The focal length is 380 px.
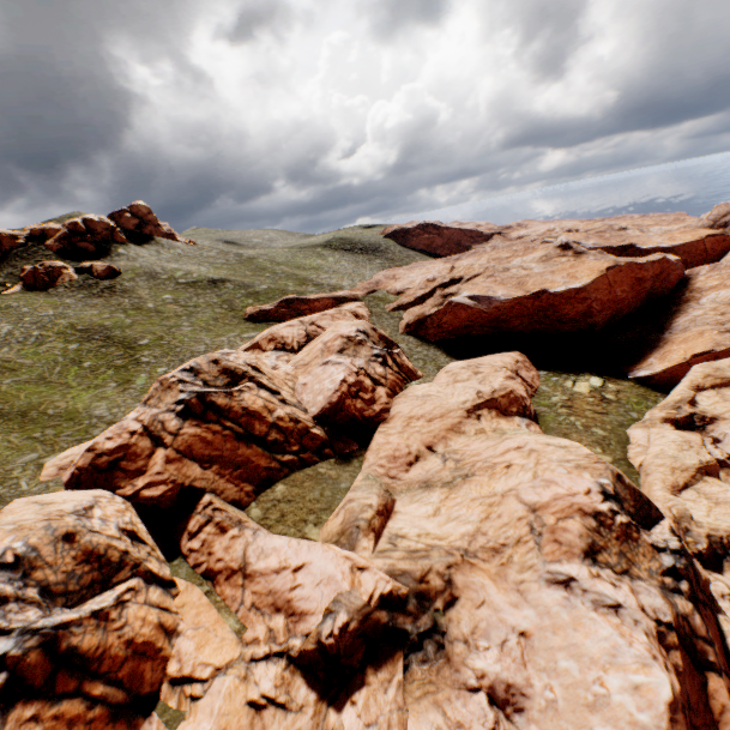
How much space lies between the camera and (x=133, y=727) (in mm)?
15324

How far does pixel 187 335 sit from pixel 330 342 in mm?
19667

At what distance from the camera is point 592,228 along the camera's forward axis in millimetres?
80352

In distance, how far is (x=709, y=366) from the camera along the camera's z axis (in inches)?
1426

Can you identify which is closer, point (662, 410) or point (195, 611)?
point (195, 611)

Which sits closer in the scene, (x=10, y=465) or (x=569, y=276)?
(x=10, y=465)

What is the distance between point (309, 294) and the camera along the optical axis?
62.4 metres

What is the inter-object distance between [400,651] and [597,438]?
83.7ft

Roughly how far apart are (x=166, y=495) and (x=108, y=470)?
4.15 meters

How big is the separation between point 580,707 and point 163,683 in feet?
56.7

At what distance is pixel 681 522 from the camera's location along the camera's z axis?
24.0m

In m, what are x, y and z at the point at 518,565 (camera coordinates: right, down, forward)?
(7.65, 9.99, 19.25)

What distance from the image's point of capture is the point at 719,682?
15477 millimetres

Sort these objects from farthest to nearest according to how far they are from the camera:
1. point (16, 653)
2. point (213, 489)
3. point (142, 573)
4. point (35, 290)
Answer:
point (35, 290) → point (213, 489) → point (142, 573) → point (16, 653)

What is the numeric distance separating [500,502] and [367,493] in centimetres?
811

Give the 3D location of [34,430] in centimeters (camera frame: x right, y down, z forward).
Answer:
(-2640, 525, 3011)

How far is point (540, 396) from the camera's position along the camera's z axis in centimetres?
3978

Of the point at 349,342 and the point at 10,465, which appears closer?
the point at 10,465

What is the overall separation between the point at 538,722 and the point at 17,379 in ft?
152

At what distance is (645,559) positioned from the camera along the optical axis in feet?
58.9

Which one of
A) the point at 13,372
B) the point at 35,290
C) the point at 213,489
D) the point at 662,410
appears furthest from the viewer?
the point at 35,290

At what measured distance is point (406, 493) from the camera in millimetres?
26844

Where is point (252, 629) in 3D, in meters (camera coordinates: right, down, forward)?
(-5.66, 13.27, 19.06)
